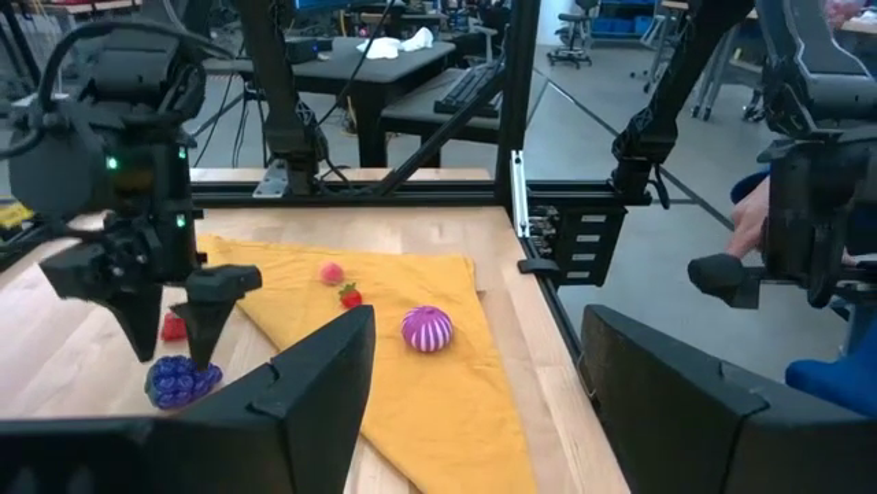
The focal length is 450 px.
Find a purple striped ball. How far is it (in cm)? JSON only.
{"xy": [428, 328], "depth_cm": 47.4}
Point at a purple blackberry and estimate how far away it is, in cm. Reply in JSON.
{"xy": [178, 384], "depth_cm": 40.0}
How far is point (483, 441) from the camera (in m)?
0.40
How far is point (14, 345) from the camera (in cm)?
47.8
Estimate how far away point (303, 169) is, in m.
0.77
